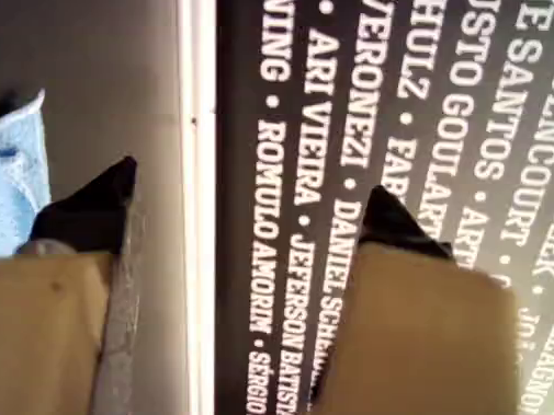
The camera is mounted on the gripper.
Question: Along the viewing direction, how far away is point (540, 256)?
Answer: About 64.0 cm

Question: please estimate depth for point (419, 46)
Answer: About 52.7 cm

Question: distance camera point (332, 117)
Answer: About 57.3 cm

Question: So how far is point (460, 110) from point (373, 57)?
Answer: About 9.6 cm

